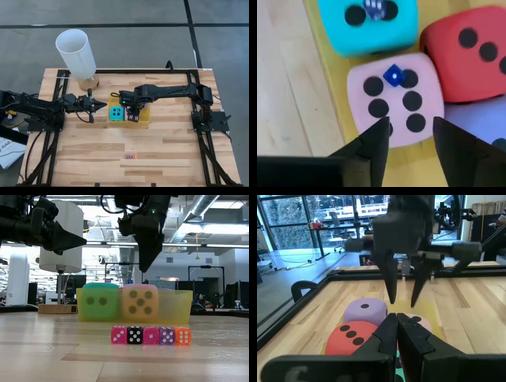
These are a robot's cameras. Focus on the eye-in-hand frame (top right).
How far does the camera sit from the tiny blue die seen at (394, 76)?
Answer: It's about 5.2 inches away.
What is the depth value of point (401, 165)?
Answer: It's roughly 9.3 inches from the lens.
From the camera's point of view, is point (303, 84) or point (393, 102) farther away?
Answer: That's point (303, 84).
